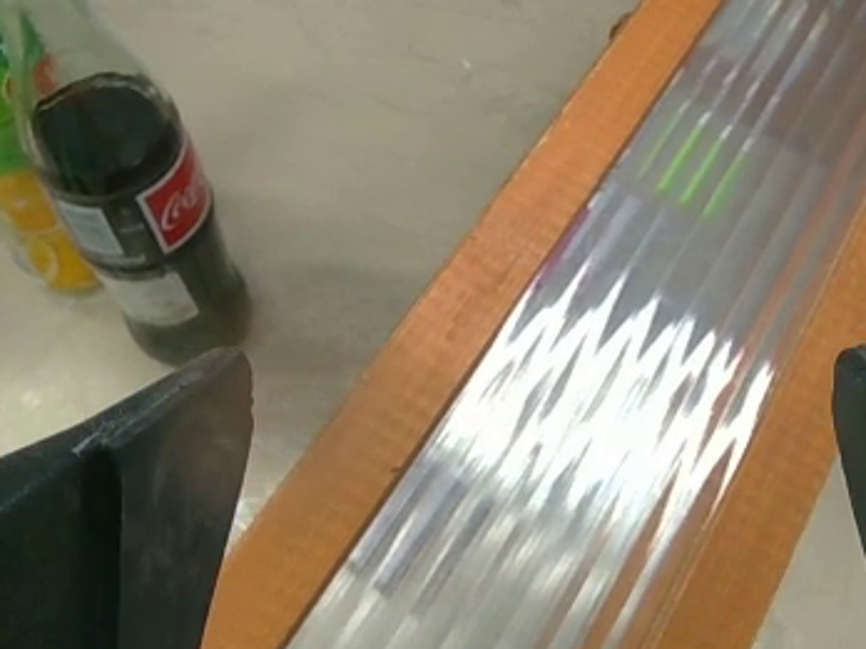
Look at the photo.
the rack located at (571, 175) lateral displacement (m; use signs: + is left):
-0.007
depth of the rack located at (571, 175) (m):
0.264
